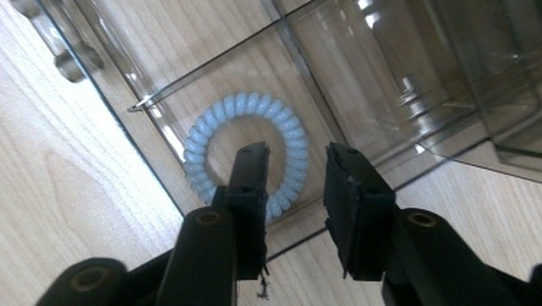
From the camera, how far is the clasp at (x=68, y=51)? 106 millimeters.
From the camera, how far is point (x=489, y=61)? 92 millimeters.
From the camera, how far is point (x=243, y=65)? 131 millimeters.
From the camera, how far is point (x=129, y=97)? 128 millimeters.
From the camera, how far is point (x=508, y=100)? 92 millimeters.
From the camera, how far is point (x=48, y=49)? 122 millimeters.
